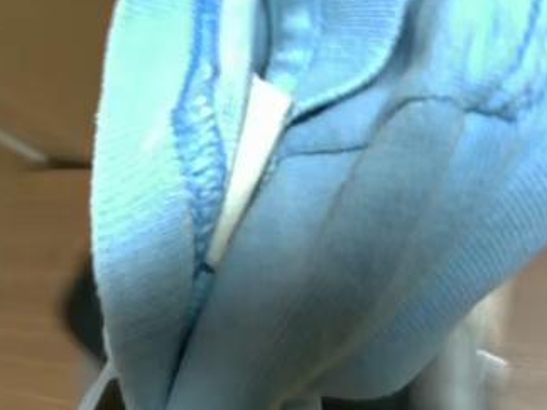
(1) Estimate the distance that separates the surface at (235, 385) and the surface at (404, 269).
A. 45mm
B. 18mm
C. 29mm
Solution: C
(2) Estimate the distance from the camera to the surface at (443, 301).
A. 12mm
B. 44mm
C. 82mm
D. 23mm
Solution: C
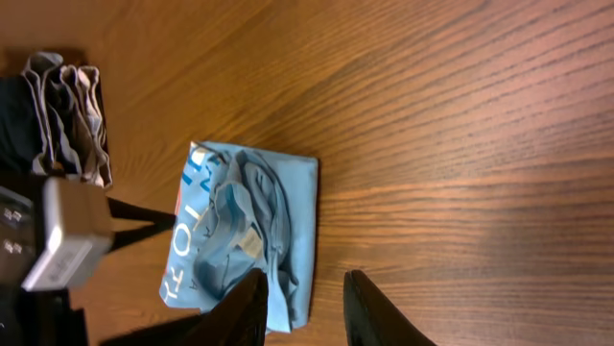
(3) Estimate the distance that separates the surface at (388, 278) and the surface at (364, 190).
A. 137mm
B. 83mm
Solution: B
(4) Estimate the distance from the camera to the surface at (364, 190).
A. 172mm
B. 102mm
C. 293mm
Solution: C
